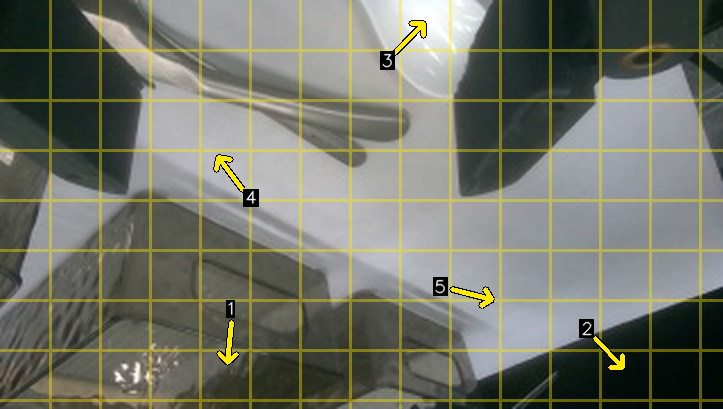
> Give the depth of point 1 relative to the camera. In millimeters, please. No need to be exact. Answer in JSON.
{"result_mm": 392}
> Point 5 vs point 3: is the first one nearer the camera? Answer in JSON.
{"result": false}
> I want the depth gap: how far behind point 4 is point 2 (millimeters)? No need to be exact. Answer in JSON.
{"result_mm": 796}
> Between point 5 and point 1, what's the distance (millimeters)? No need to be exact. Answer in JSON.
{"result_mm": 228}
